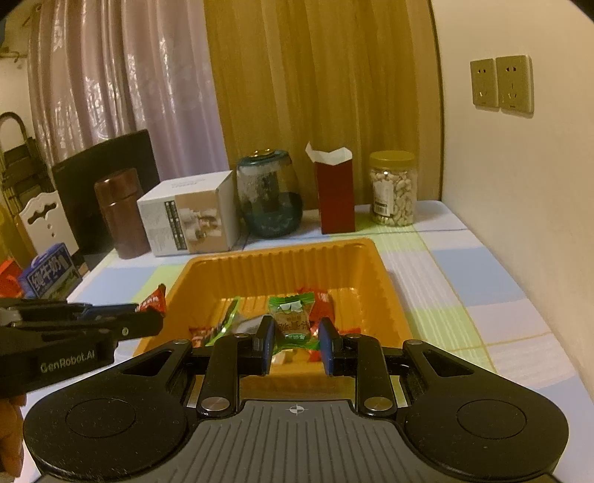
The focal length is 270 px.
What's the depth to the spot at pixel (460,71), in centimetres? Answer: Close to 38.9 cm.
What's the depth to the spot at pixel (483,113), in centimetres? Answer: Close to 35.9 cm.
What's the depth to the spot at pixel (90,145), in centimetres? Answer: Close to 134.2 cm.
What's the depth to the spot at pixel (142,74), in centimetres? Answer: Close to 116.1 cm.
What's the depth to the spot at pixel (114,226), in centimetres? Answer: Close to 53.1 cm.
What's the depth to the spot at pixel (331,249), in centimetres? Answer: Close to 37.9 cm.
